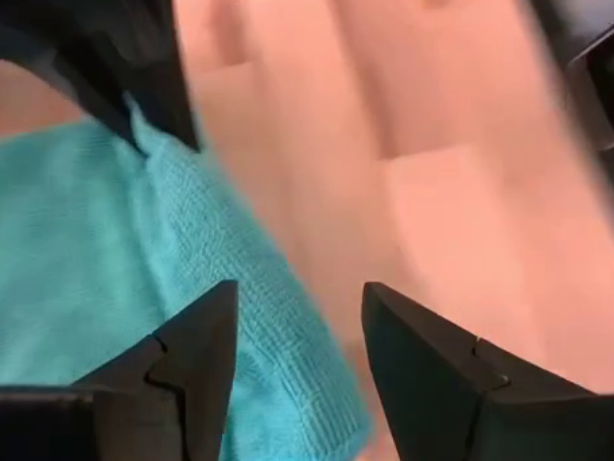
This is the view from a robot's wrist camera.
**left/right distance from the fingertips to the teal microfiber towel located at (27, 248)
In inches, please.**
left 4.0

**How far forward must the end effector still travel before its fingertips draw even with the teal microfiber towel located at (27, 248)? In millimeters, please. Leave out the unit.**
54

